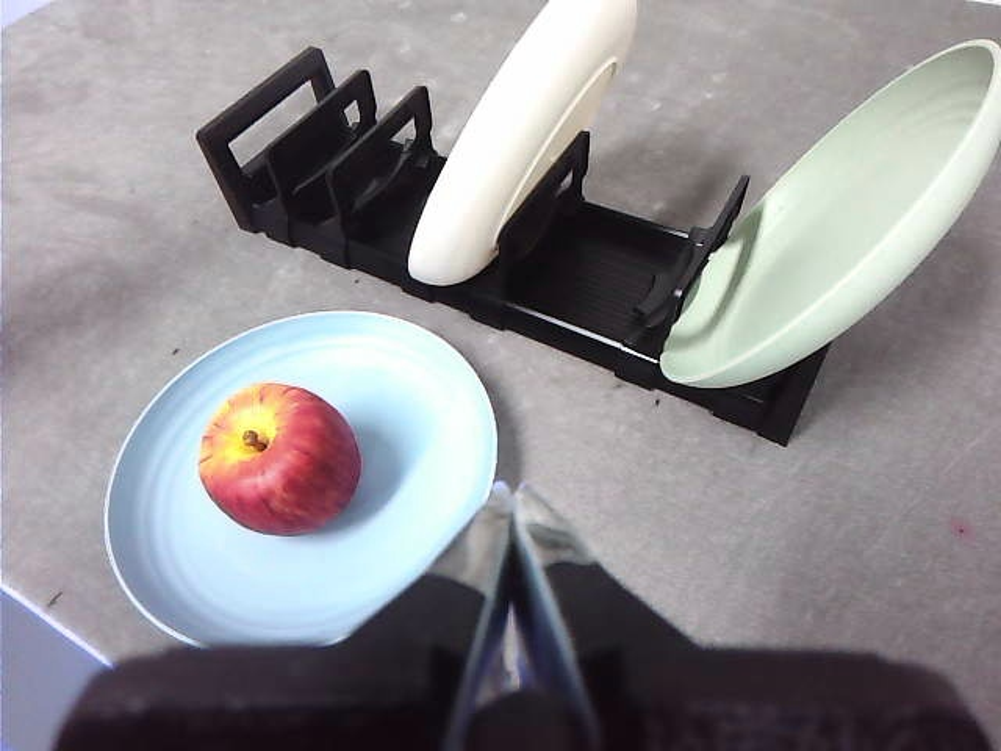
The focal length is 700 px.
Would the apple at (279, 462) turn out too wide for fingers spreading to 5 centimeters? (Y/N)
Answer:
Y.
Looking from the blue plate at (216, 582) in the image, is the apple at (279, 462) up or down?
Answer:
Up.
